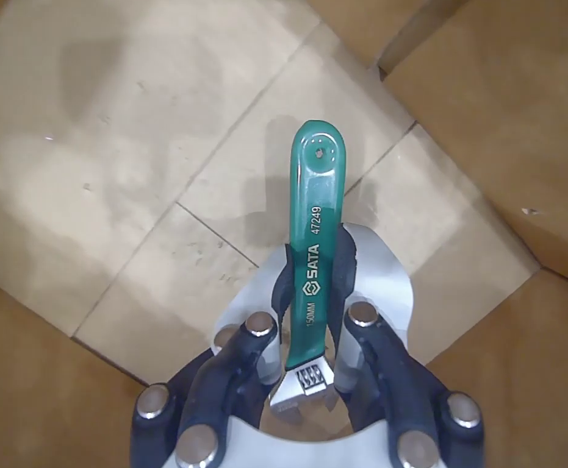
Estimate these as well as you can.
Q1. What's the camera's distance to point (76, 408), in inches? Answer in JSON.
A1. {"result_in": 6}

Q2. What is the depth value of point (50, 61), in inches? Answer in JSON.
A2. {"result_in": 6}

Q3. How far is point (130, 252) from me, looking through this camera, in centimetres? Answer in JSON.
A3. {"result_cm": 17}

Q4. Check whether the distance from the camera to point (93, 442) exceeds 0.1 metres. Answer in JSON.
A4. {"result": true}

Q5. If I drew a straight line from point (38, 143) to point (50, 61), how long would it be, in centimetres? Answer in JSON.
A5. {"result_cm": 4}

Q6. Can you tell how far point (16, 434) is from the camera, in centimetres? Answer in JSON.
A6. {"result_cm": 13}

